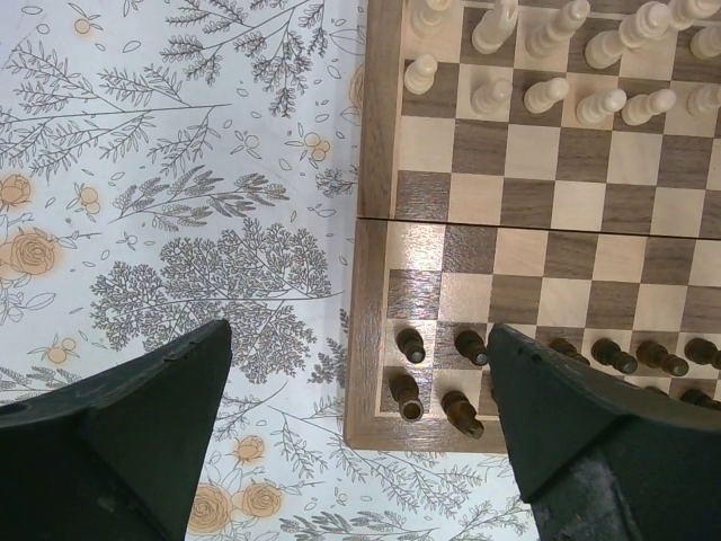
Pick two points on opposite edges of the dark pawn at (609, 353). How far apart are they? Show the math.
Physical size ≈ 2.7 cm
Endpoints: (593, 345), (636, 367)
Apparent size = sqrt((636 - 593)^2 + (367 - 345)^2) = 48 px
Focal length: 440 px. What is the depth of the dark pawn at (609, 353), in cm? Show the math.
Distance = focal length * physical size / apparent size = 440 * 2.7 / 48 = 24.8 cm
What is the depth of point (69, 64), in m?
0.258
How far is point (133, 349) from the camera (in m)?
0.285
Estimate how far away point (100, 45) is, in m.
0.257
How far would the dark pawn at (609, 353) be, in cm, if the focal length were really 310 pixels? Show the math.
Distance = focal length * physical size / apparent size = 310 * 2.7 / 48 = 17.4 cm
